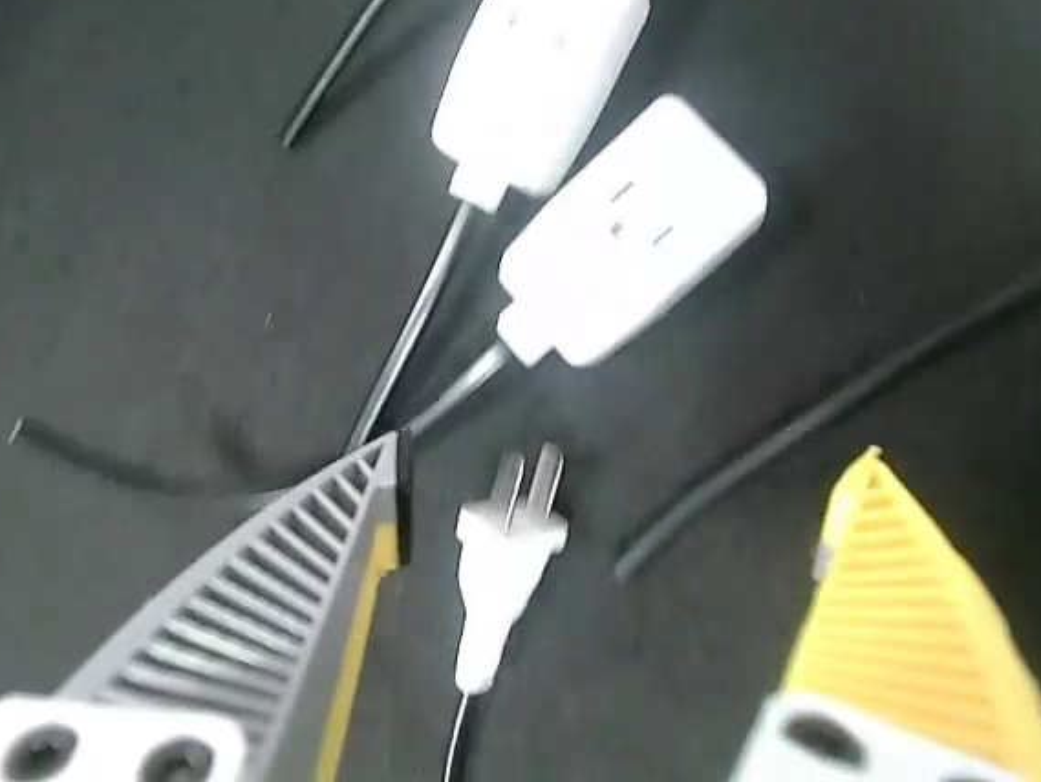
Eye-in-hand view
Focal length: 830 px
Input: From the camera, how far is the outlet socket? Report lengths in m. Use a full sentence.
Output: The z-distance from the camera to the outlet socket is 0.163 meters.
Input: Hey, how wide's the outlet socket? Report lengths in m. Use a full sentence.
Output: The breadth of the outlet socket is about 0.032 meters.
Input: Length of the straight line joining the outlet socket at (630, 253) and the loose two-prong plug at (504, 561)? Report lengths in m. Use a full sentence.
Output: The real-world distance between the outlet socket and the loose two-prong plug is approximately 0.068 meters.
Input: How long would the outlet socket be if I held it up to a ruler? Report lengths in m. Use a full sentence.
Output: At its longest, the outlet socket measures roughly 0.058 meters.
Input: Work out how far the loose two-prong plug is from the camera's viewpoint. Report lengths in m. Use a full sentence.
Output: From the viewpoint of this photo, the loose two-prong plug is 0.174 meters away.
